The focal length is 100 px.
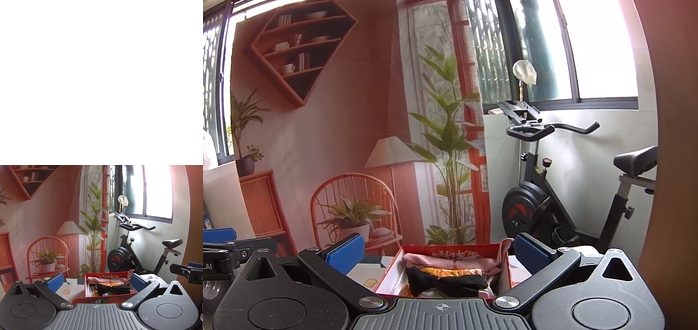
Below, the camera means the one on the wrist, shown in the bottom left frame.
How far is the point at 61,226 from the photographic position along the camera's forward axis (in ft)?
2.884

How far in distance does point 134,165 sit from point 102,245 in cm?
167.3

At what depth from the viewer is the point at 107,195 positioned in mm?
1118

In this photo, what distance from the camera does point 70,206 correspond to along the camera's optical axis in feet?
2.914

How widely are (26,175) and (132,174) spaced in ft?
5.872

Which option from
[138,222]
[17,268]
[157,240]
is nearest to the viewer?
[17,268]

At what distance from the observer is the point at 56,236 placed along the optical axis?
872 millimetres

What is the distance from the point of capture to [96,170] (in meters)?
0.938

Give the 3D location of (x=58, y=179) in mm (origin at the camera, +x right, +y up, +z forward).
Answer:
(-374, 611, 729)

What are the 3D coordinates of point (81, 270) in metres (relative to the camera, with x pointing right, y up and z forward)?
(-0.226, -0.260, 1.146)

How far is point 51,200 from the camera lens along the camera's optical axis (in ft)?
2.481

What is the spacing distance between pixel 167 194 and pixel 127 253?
3.596 feet

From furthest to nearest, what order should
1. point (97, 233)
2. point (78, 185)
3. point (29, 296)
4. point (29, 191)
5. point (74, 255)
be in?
point (97, 233), point (74, 255), point (78, 185), point (29, 191), point (29, 296)

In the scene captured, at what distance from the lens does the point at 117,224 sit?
5.848ft

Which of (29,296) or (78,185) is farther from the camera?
(78,185)

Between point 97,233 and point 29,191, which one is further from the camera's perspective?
point 97,233

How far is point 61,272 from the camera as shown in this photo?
3.246ft

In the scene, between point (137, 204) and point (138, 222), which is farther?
point (137, 204)

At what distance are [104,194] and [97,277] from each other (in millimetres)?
912

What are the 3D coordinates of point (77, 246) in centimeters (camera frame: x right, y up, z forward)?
(-24.3, 1.0, 104.5)

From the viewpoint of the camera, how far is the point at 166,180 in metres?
1.097

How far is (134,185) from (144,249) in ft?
3.819

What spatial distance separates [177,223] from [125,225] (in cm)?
70.4
